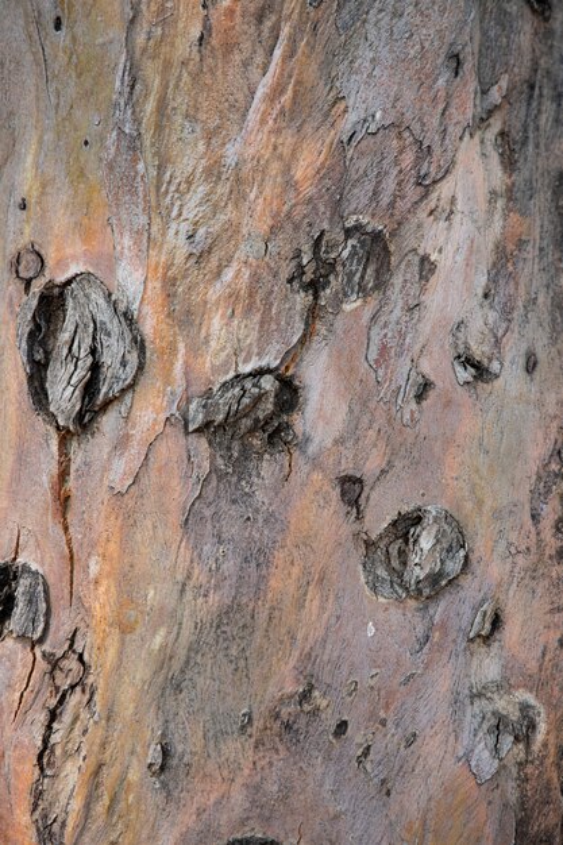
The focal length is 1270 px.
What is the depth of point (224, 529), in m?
0.68
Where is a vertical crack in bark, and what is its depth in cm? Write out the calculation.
Location: (65, 500)
Endpoints: (61, 432), (70, 606)
Apparent span = √((70 − 61)² + (606 − 432)²) = 174 px
Physical span ≈ 9.4 cm
Distance from the camera = focal length × physical span / apparent span = 1270 × 9.4 / 174 = 68.6 cm
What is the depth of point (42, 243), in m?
0.69
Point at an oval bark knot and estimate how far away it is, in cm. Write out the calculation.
Location: (76, 350)
Endpoints: (76, 276), (77, 431)
Apparent span = √((77 − 76)² + (431 − 276)²) = 155 px
Physical span ≈ 8.2 cm
Distance from the camera = focal length × physical span / apparent span = 1270 × 8.2 / 155 = 67.2 cm
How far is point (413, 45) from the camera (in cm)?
69.6
